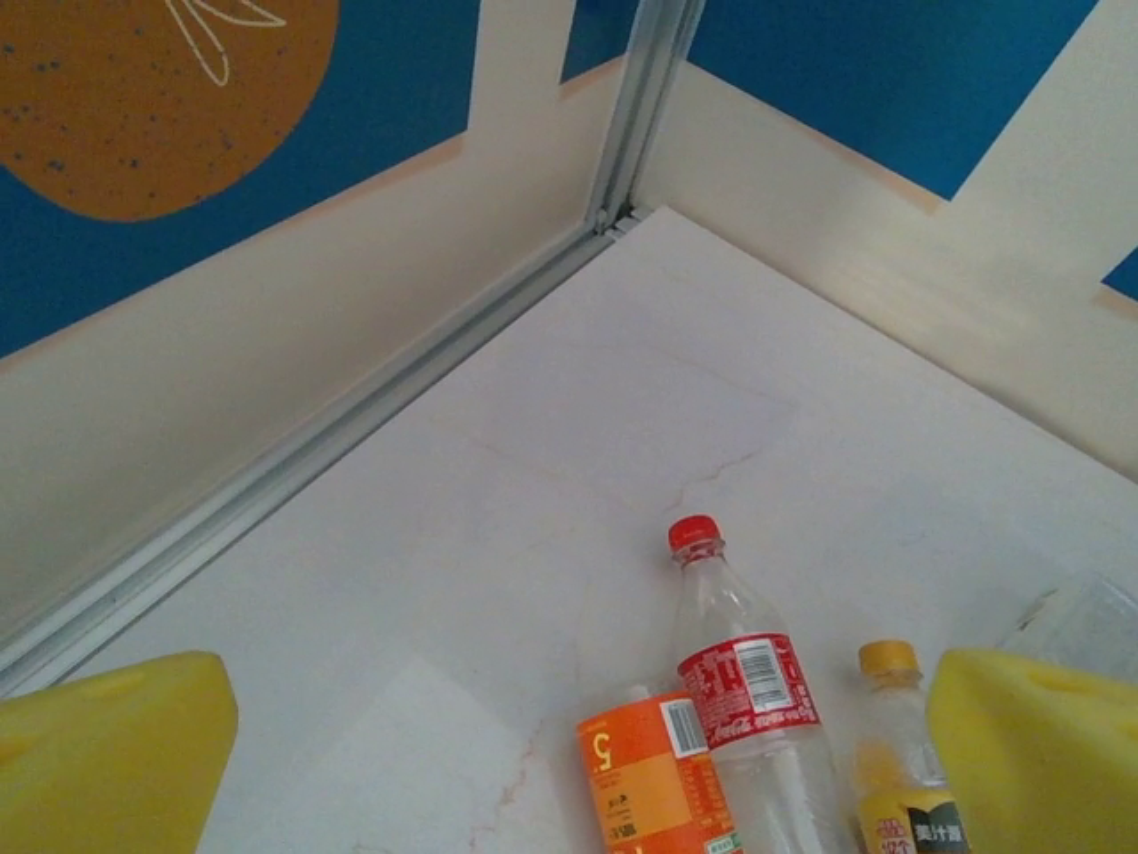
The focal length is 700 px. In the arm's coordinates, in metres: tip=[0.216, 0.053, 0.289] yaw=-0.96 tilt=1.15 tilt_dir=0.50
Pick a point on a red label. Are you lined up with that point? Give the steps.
Red label: pixel (740, 687)
Spot straight below the gripper: below the picture
Offset right in the picture ≈ 0.134 m
Offset up in the picture ≈ 0.085 m
Picture right, in the arm's axes = (cos(yaw), sin(yaw)) = (cos(-0.96), sin(-0.96)) = (0.574, -0.819)
Picture up, in the arm's axes = (-sin(yaw), cos(yaw)) = (0.819, 0.574)
Move = offset right × picture right + offset up × picture up = 0.134 × (0.574, -0.819) + 0.085 × (0.819, 0.574) = (0.147, -0.061) m
New position = tip + move = (0.216, 0.053) + (0.147, -0.061) = (0.363, -0.008) m
Length of the move = √(0.147² + (-0.061)²) = 0.159 m
Lined up (within 0.02 m)? 0.159 ≥ 0.02, so no
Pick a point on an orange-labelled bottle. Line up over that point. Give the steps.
Orange-labelled bottle: pixel (648, 776)
Spot straight below the gripper: below the picture
Offset right in the picture ≈ 0.084 m
Offset up in the picture ≈ 0.042 m
Picture right, in the arm's axes = (cos(yaw), sin(yaw)) = (cos(-0.96), sin(-0.96)) = (0.574, -0.819)
Picture up, in the arm's axes = (-sin(yaw), cos(yaw)) = (0.819, 0.574)
Move = offset right × picture right + offset up × picture up = 0.084 × (0.574, -0.819) + 0.042 × (0.819, 0.574) = (0.083, -0.045) m
New position = tip + move = (0.216, 0.053) + (0.083, -0.045) = (0.299, 0.008) m
Length of the move = √(0.083² + (-0.045)²) = 0.094 m
Lined up to begin with (within 0.02 m)? 0.094 ≥ 0.02, so no
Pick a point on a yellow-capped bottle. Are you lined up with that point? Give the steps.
Yellow-capped bottle: pixel (884, 748)
Spot straight below the gripper: below the picture
Offset right in the picture ≈ 0.217 m
Offset up in the picture ≈ 0.066 m
Picture right, in the arm's axes = (cos(yaw), sin(yaw)) = (cos(-0.96), sin(-0.96)) = (0.574, -0.819)
Picture up, in the arm's axes = (-sin(yaw), cos(yaw)) = (0.819, 0.574)
Move = offset right × picture right + offset up × picture up = 0.217 × (0.574, -0.819) + 0.066 × (0.819, 0.574) = (0.179, -0.140) m
New position = tip + move = (0.216, 0.053) + (0.179, -0.140) = (0.395, -0.087) m
Length of the move = √(0.179² + (-0.140)²) = 0.227 m
Lined up (within 0.02 m)? 0.227 ≥ 0.02, so no
